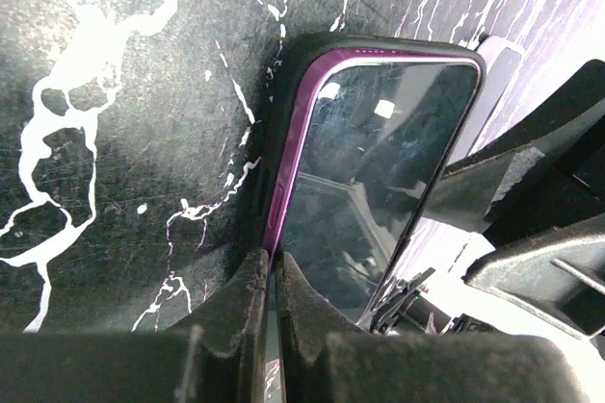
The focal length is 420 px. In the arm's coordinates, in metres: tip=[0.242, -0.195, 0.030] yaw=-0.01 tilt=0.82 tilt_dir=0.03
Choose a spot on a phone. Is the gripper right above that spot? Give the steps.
Phone: at (374, 95)
Where the gripper would land: (243, 234)
Offset right in the image ~ 0.034 m
Offset up in the image ~ 0.054 m
Image right, in the arm's axes = (cos(yaw), sin(yaw)) = (cos(-0.01), sin(-0.01)) = (1.000, -0.010)
Image up, in the arm's axes = (-sin(yaw), cos(yaw)) = (0.010, 1.000)
Move = offset right * image right + offset up * image up = 0.034 * (1.000, -0.010) + 0.054 * (0.010, 1.000) = (0.035, 0.054) m
New position = tip + move = (0.242, -0.195) + (0.035, 0.054) = (0.277, -0.141) m
Length of the move = sqrt(0.035**2 + 0.054**2) = 0.064 m
Lined up (within 0.02 m)? 0.064 >= 0.02, so no
